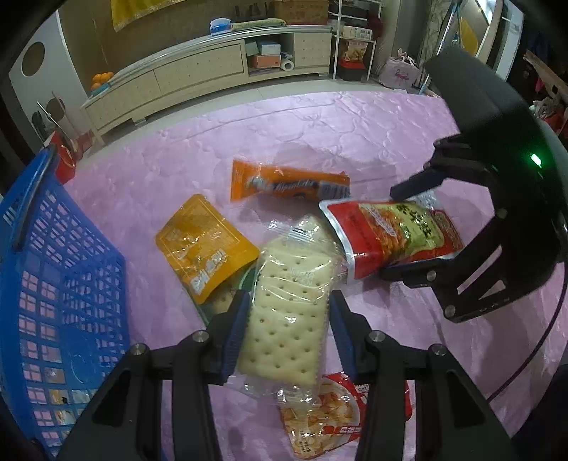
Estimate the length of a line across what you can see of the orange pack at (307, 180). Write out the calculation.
True span ≈ 10.0 cm
Edge pixels: (231, 180), (349, 180)
Span in pixels = 349 - 231 = 118 px
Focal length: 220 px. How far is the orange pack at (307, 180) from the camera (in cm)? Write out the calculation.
Depth = focal length · true span / span in pixels = 220 · 10.0 / 118 = 18.6 cm
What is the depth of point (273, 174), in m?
0.169
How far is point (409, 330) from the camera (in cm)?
13.7
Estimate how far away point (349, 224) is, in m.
0.151
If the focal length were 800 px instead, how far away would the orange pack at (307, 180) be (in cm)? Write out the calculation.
Depth = focal length · true span / span in pixels = 800 · 10.0 / 118 = 67.8 cm
